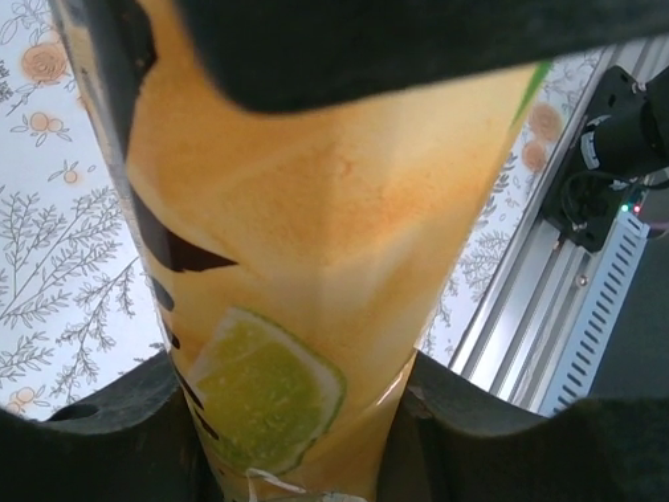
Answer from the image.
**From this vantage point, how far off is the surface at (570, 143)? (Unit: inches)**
20.3

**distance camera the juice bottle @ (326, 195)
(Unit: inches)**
2.1

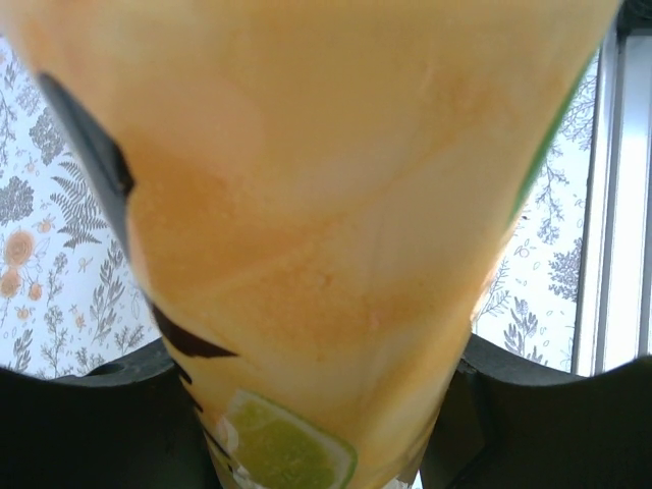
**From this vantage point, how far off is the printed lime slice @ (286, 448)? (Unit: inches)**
2.8

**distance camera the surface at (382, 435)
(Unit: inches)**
2.9

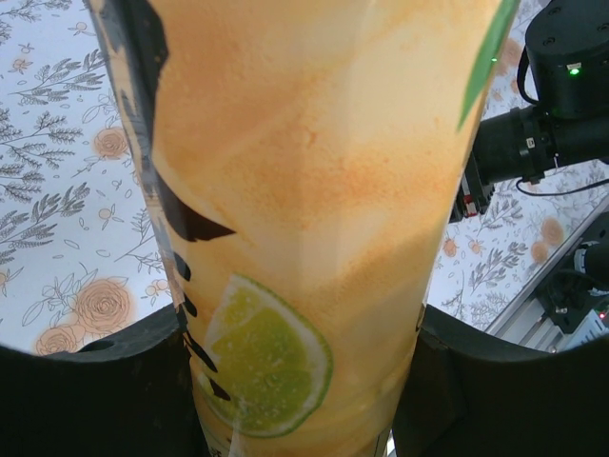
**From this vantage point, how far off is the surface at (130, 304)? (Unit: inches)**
12.2

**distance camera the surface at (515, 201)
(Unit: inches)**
18.9

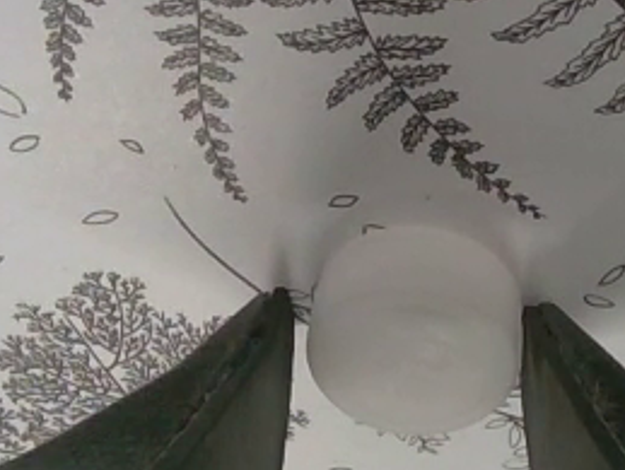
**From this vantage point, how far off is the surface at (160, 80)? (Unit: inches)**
5.2

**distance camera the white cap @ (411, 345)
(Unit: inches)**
5.5

